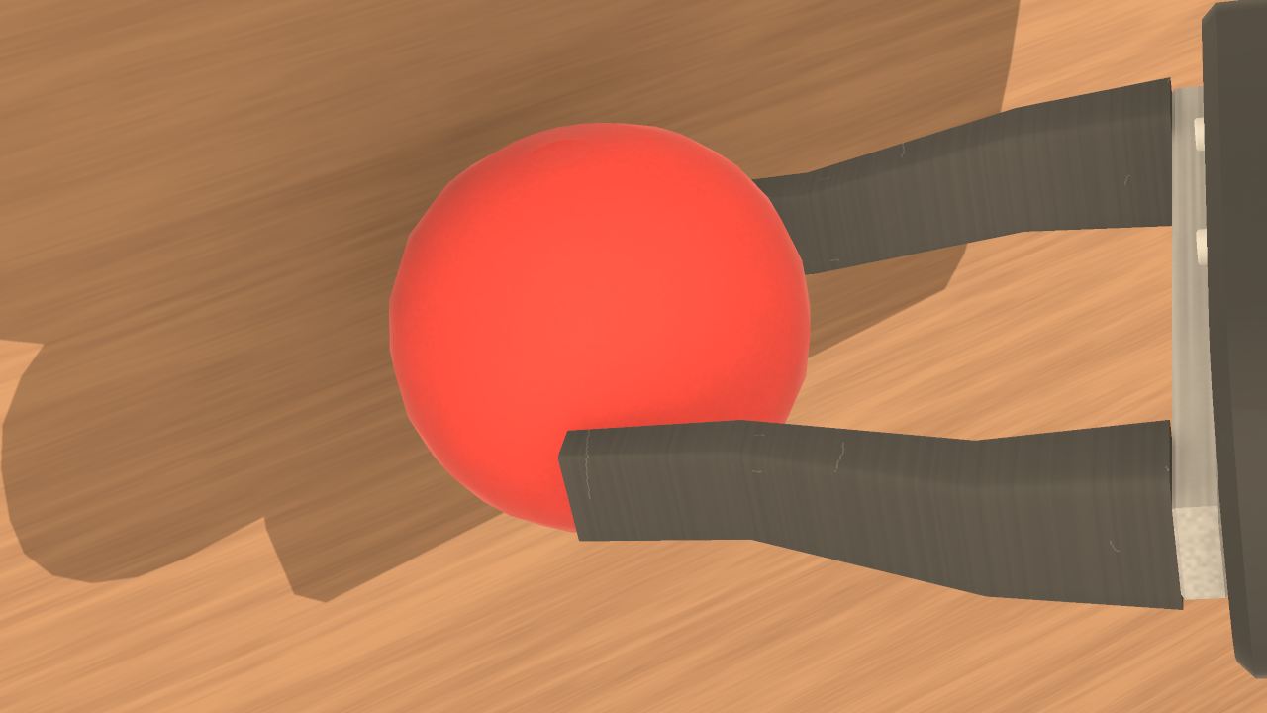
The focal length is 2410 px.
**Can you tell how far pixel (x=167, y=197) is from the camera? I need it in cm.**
36.1

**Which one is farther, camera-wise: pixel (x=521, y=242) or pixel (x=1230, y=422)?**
pixel (x=521, y=242)

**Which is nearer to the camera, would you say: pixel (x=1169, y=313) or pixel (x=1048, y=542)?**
pixel (x=1048, y=542)

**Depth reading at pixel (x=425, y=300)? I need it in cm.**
35.3

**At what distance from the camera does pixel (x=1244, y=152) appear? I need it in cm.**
33.4

